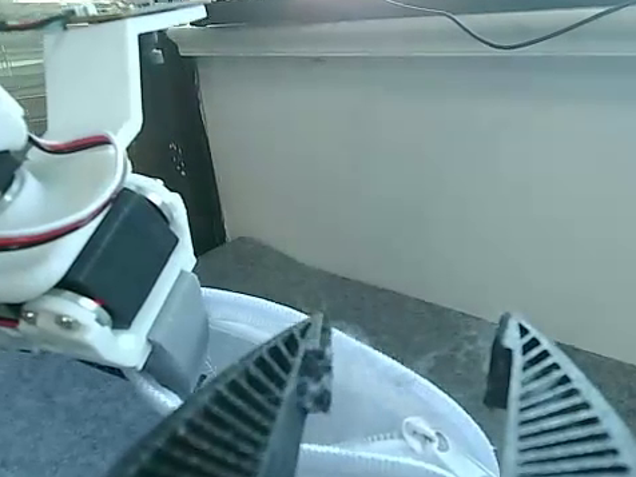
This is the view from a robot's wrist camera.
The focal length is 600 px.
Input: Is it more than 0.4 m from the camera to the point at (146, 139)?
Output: Yes
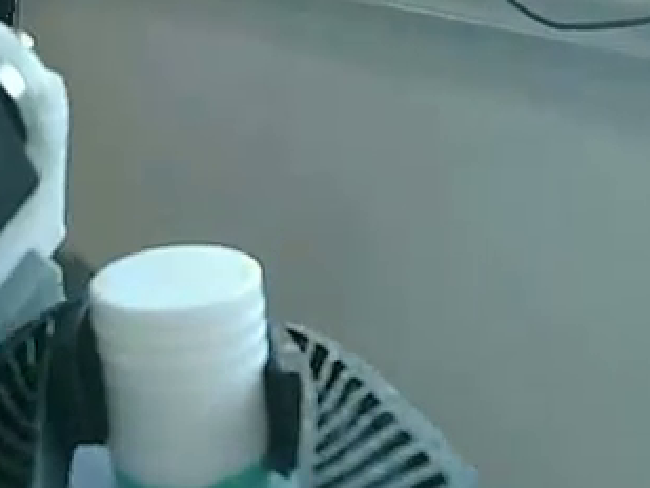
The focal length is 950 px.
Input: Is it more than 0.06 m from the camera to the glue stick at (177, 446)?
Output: Yes
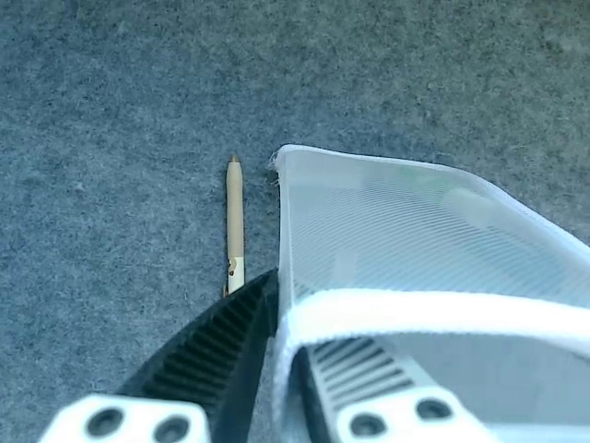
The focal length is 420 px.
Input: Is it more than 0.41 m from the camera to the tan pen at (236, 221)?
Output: No
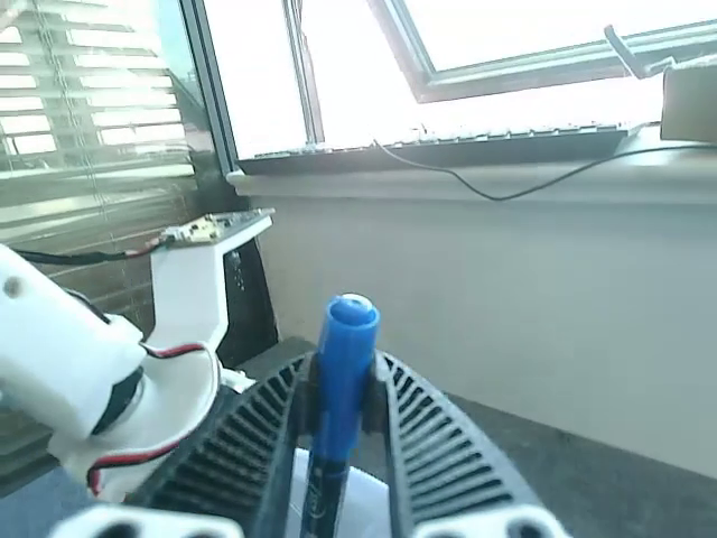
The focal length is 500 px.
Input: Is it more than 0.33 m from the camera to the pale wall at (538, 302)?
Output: Yes
